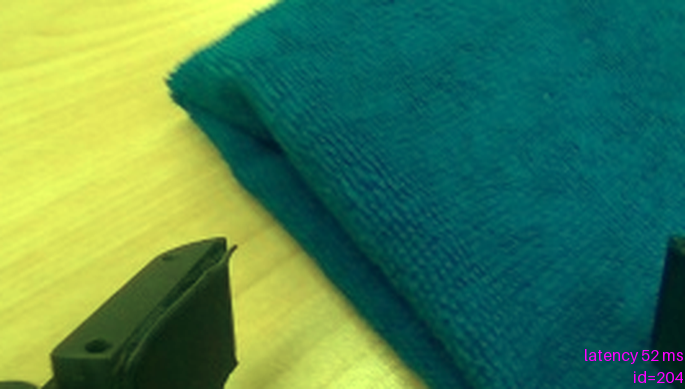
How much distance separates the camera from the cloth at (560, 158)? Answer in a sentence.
The camera is 0.120 meters from the cloth at (560, 158).

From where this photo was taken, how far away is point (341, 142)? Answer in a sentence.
I'd say 0.116 meters.

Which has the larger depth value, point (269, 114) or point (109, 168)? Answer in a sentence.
Point (109, 168) sits farther back.

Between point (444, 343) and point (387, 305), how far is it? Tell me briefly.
Roughly 0.017 meters.

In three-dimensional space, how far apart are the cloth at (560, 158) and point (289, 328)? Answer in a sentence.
The distance is about 0.069 meters.

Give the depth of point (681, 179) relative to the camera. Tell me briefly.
0.118 meters or so.

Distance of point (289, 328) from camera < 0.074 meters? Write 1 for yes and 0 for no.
0

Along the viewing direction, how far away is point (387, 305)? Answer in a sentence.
I'd say 0.113 meters.

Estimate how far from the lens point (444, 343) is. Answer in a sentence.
It's about 0.100 meters away.

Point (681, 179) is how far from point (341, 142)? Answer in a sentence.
I get 0.075 meters.

